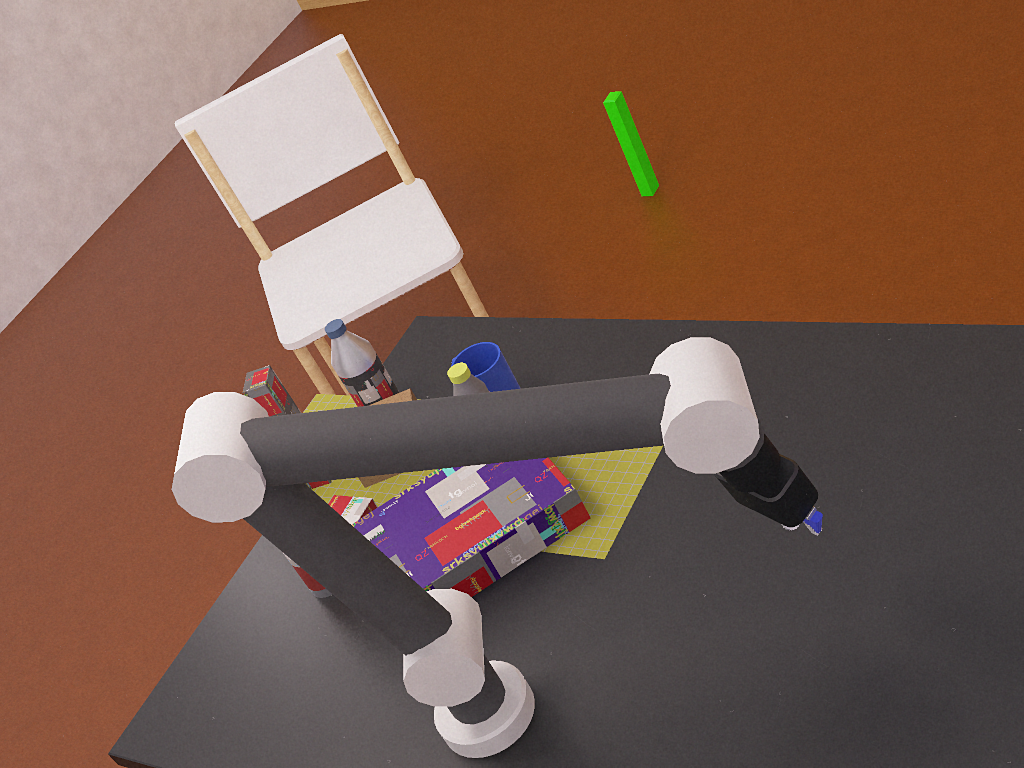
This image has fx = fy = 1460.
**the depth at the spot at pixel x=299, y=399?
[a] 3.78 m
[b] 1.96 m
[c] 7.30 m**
[a] 3.78 m

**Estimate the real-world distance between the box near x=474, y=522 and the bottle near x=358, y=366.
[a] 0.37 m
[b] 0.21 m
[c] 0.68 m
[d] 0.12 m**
[a] 0.37 m

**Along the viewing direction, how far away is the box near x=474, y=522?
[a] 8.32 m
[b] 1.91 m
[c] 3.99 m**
[b] 1.91 m

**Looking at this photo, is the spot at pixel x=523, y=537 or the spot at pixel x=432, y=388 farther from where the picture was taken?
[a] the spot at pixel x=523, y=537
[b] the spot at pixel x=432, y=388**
[b] the spot at pixel x=432, y=388

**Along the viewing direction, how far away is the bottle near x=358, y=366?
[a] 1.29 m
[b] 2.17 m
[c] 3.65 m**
[b] 2.17 m

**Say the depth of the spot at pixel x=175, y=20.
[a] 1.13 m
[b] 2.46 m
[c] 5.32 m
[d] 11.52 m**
[c] 5.32 m

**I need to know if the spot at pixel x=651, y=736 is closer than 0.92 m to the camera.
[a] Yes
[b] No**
[b] No

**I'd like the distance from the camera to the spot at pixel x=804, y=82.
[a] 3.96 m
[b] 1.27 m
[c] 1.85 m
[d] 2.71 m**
[a] 3.96 m

